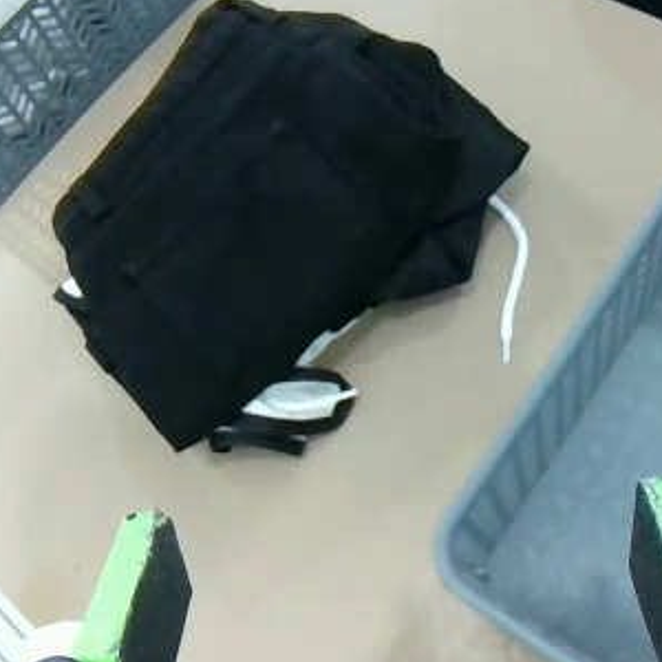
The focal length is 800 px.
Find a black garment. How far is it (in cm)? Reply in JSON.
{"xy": [303, 177], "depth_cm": 43.8}
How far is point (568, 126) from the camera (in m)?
0.533
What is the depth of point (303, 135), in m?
0.445
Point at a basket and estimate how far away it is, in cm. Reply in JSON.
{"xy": [78, 34], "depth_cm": 53.9}
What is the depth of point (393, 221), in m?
0.434
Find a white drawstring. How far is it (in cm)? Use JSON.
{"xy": [499, 206], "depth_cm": 51.0}
